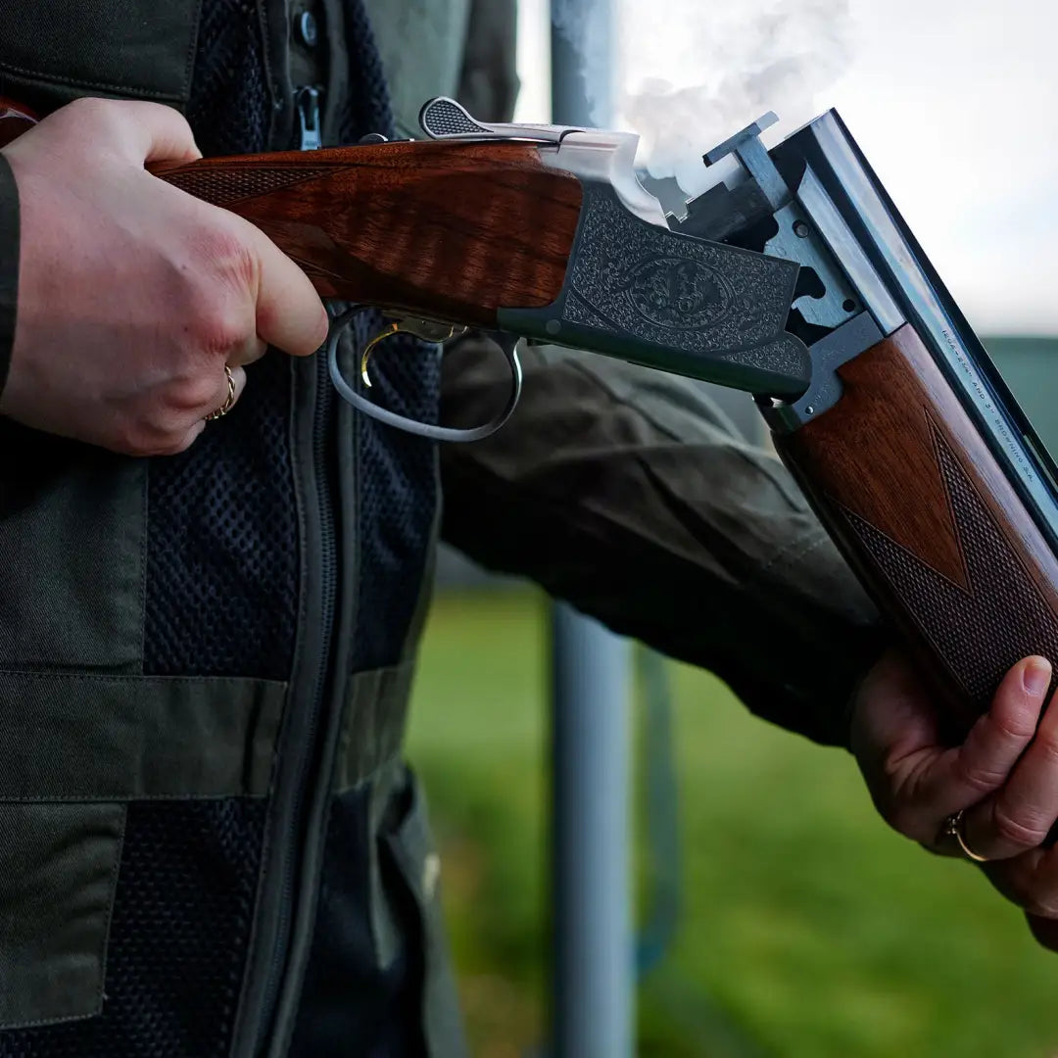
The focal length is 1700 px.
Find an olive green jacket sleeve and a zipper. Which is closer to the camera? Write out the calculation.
Olive green jacket sleeve: at (657, 526), depth ≈ 70.1 cm
Zipper: at (325, 620), depth ≈ 62.0 cm
Compare the depths: 62.0 < 70.1
Answer: zipper
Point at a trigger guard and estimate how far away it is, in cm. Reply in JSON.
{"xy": [413, 423], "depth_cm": 63.0}
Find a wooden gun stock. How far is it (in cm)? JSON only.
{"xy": [407, 221], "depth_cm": 58.7}
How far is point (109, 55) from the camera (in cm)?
57.1
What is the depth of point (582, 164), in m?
0.579
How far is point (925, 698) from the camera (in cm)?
63.8
